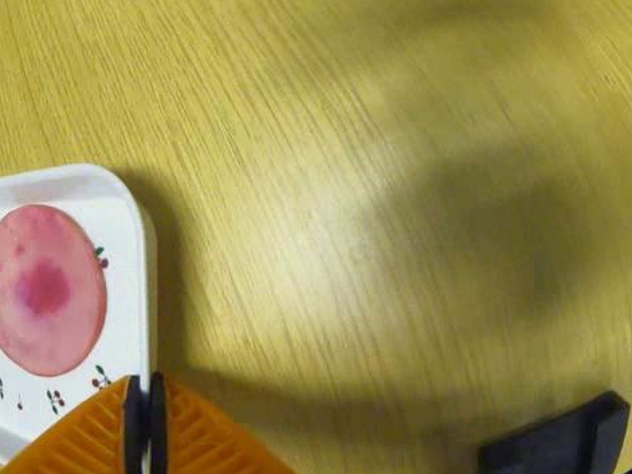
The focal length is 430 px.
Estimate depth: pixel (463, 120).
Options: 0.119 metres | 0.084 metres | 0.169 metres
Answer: 0.119 metres
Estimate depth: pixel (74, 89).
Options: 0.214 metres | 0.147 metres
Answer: 0.147 metres
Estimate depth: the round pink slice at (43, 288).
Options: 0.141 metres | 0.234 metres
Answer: 0.141 metres
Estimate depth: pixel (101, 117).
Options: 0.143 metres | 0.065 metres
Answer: 0.143 metres
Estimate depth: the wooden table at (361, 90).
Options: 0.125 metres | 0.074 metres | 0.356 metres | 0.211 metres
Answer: 0.125 metres
